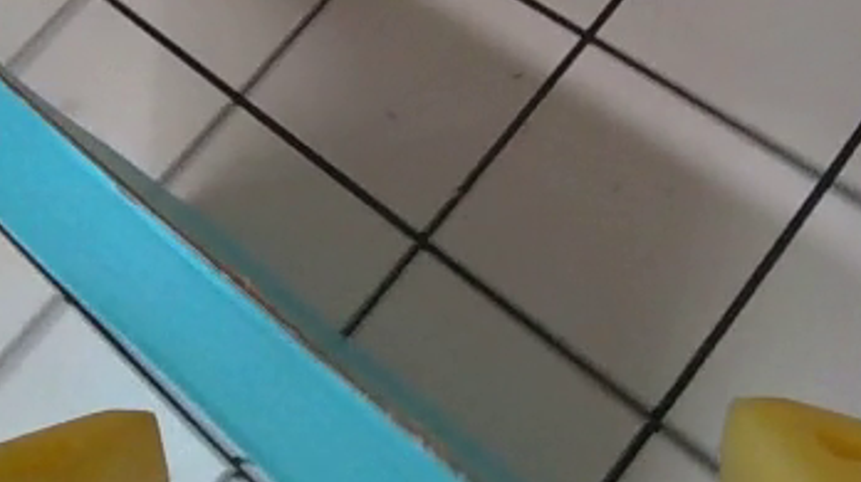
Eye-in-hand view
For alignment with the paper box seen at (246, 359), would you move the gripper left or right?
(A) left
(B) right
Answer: A
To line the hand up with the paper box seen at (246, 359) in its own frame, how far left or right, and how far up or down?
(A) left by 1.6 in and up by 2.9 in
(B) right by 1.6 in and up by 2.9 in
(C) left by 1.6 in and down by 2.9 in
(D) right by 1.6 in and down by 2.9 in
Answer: C
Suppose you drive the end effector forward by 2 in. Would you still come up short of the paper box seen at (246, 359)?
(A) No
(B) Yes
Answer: B
